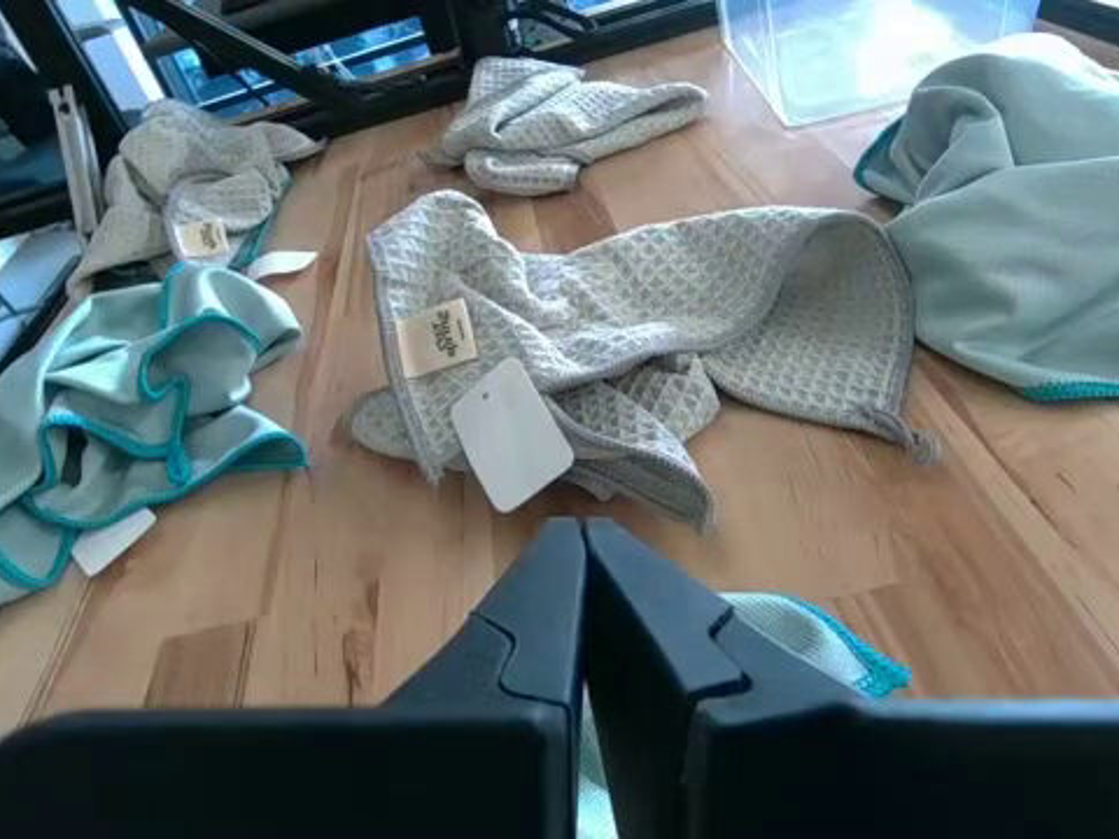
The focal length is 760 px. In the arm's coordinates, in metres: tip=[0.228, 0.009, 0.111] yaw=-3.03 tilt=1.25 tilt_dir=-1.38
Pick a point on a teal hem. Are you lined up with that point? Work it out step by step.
Teal hem: pixel (1064, 392)
Going straight down, the gripper lands: below the image
Error right in the image ~ 0.156 m
Error up in the image ~ 0.133 m
Image right, in the arm's axes = (cos(yaw), sin(yaw)) = (cos(-3.03), sin(-3.03)) = (-0.994, -0.111)
Image up, in the arm's axes = (-sin(yaw), cos(yaw)) = (0.111, -0.994)
Move = error right * image right + error up * image up = 0.156 * (-0.994, -0.111) + 0.133 * (0.111, -0.994) = (-0.140, -0.150) m
Goal = tip + move = (0.228, 0.009) + (-0.140, -0.150) = (0.088, -0.141) m
Length of the move = sqrt((-0.140)**2 + (-0.150)**2) = 0.205 m
Lined up (within 0.02 m)? 0.205 >= 0.02, so no
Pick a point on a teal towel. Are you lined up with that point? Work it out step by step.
Teal towel: pixel (120, 422)
Going straight down, the gripper lands: below the image
Error right in the image ~ -0.226 m
Error up in the image ~ 0.200 m
Image right, in the arm's axes = (cos(yaw), sin(yaw)) = (cos(-3.03), sin(-3.03)) = (-0.994, -0.111)
Image up, in the arm's axes = (-sin(yaw), cos(yaw)) = (0.111, -0.994)
Move = error right * image right + error up * image up = -0.226 * (-0.994, -0.111) + 0.200 * (0.111, -0.994) = (0.247, -0.174) m
Goal = tip + move = (0.228, 0.009) + (0.247, -0.174) = (0.475, -0.165) m
Length of the move = sqrt(0.247**2 + (-0.174)**2) = 0.302 m
Lined up (within 0.02 m)? 0.302 >= 0.02, so no
